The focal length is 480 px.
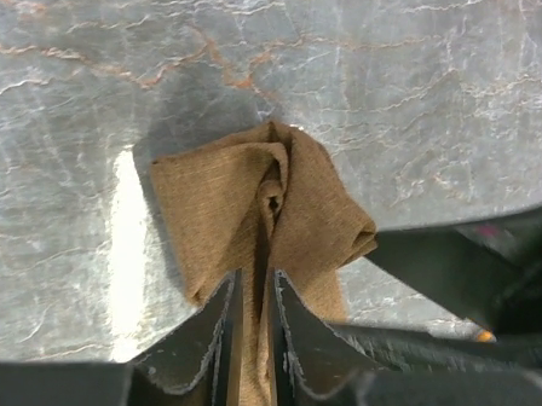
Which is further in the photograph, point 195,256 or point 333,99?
point 333,99

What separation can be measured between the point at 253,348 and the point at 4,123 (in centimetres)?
16.2

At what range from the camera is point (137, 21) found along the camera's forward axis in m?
0.209

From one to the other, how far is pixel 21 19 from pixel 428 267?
20.6cm

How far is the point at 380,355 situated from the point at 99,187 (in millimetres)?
142

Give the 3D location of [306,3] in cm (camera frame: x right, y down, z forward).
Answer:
(1.9, -10.4, 25.1)

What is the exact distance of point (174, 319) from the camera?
0.821ft

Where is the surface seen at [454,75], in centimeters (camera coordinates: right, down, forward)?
(12.1, -8.4, 32.0)

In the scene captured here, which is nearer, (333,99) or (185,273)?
(185,273)

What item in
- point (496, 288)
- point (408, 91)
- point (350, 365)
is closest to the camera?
point (350, 365)

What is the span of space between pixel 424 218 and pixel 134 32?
0.226 metres

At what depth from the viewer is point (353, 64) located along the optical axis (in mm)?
275

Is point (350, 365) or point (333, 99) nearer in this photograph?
point (350, 365)

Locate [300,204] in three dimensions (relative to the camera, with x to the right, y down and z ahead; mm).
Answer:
(14, 1, 221)

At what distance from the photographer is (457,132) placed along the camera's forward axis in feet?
1.096

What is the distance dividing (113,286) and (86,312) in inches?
0.68

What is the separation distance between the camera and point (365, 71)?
11.05 inches

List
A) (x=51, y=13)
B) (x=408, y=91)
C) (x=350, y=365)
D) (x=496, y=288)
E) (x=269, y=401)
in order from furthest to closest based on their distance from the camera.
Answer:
(x=408, y=91)
(x=269, y=401)
(x=496, y=288)
(x=51, y=13)
(x=350, y=365)

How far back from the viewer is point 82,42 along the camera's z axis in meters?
0.200

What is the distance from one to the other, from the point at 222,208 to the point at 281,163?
3.5 centimetres

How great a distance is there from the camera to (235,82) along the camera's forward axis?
23.9 centimetres

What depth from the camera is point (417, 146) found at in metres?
0.317

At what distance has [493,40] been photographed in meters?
0.332
